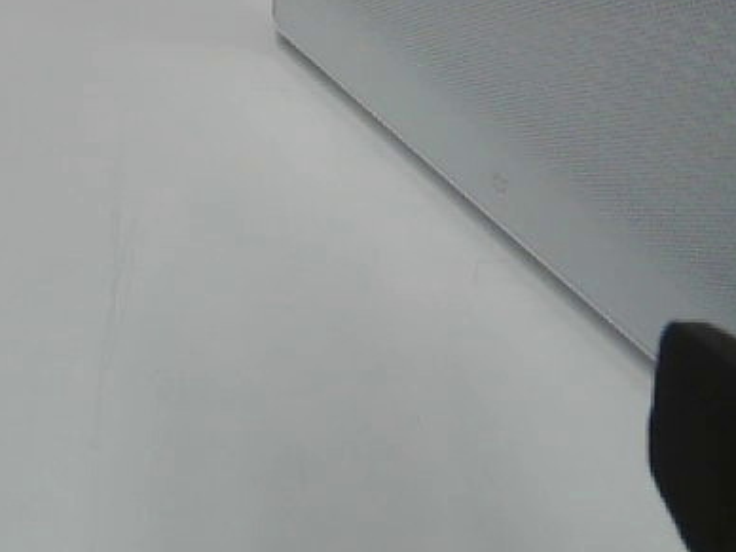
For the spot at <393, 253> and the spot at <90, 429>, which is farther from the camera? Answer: the spot at <393, 253>
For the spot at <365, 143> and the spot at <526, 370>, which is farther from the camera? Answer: the spot at <365, 143>
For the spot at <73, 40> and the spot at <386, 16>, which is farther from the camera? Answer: the spot at <73, 40>
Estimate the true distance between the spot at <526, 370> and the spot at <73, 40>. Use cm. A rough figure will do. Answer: 31 centimetres
